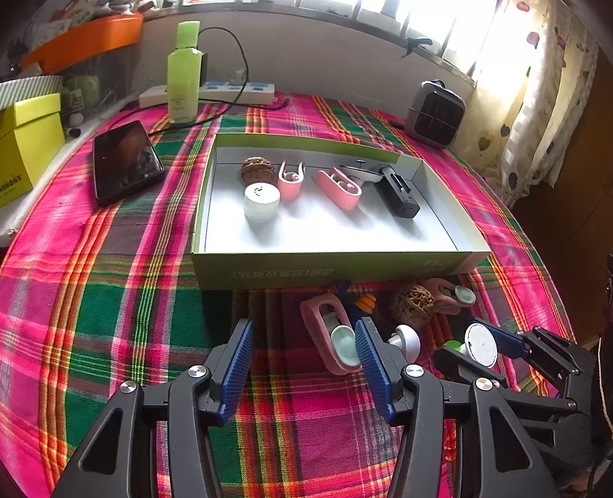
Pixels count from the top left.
depth to the spot at (x=213, y=155): 19.4 centimeters
sensor-to-spot at (x=509, y=311) distance: 18.8 centimeters
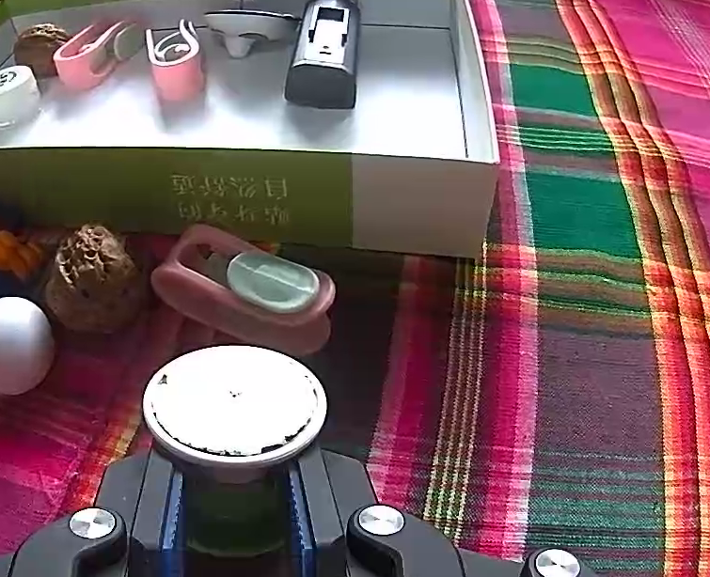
depth to the spot at (x=556, y=240): 17.4 centimeters
sensor-to-spot at (x=622, y=347) distance: 15.0 centimeters
